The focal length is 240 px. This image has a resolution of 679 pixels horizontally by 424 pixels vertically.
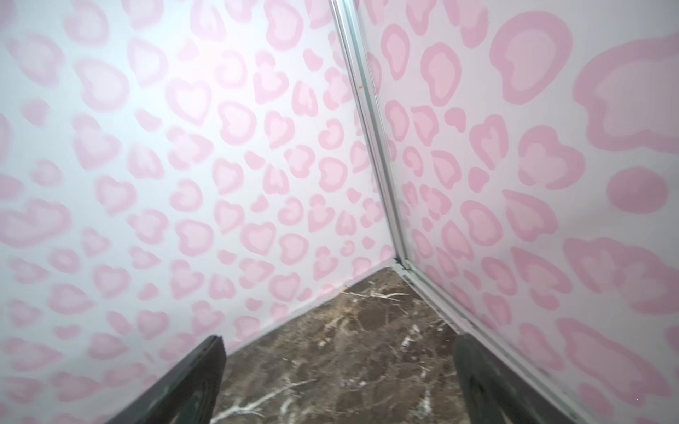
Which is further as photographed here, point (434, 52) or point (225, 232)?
point (225, 232)

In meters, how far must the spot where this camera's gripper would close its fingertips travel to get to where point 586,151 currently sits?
0.272

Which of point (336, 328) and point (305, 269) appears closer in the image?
point (336, 328)

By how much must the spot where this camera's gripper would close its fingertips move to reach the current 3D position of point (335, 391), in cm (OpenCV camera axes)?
(-0.1, 21.1, 27.7)

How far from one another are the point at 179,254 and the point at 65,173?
20.5 cm

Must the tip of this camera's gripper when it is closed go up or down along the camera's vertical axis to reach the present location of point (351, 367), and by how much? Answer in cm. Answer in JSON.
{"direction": "down", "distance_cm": 19.1}

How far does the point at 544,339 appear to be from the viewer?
0.330 meters

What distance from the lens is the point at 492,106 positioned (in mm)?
273

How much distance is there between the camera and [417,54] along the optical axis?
0.340 meters

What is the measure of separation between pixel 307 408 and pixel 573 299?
1.254 ft

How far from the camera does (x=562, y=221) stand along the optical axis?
9.92 inches

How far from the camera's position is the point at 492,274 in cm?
37.5

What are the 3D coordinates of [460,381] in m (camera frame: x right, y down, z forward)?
(0.046, 0.059, 0.088)

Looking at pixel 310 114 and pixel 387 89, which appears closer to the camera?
pixel 387 89

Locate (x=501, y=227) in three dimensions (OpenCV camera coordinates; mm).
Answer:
(226, 18, 327)

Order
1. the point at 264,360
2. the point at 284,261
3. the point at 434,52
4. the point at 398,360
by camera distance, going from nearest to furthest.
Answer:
the point at 434,52 < the point at 398,360 < the point at 264,360 < the point at 284,261

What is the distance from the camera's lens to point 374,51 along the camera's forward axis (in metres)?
0.423

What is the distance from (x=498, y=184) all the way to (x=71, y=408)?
861 mm

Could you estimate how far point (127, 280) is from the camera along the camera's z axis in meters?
0.449

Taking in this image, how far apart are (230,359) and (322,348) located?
8.15 inches

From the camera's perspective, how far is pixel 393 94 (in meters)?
0.424

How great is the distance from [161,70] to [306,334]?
511 millimetres

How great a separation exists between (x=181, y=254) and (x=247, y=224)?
136mm

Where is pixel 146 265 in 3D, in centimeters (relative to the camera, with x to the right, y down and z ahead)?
(-36.5, 9.3, 45.2)

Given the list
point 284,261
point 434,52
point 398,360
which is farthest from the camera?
point 284,261

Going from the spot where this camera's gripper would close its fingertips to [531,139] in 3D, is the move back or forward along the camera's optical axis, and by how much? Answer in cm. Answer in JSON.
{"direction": "forward", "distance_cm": 15.4}

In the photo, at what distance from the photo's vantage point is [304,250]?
1.791 feet
